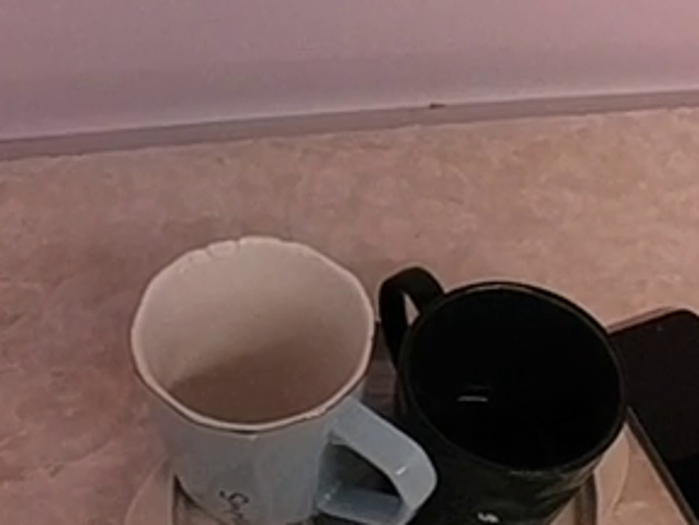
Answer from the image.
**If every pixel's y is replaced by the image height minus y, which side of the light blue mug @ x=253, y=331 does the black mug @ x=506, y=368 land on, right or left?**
right

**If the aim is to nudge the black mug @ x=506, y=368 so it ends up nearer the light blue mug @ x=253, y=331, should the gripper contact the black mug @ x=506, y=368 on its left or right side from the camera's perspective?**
right

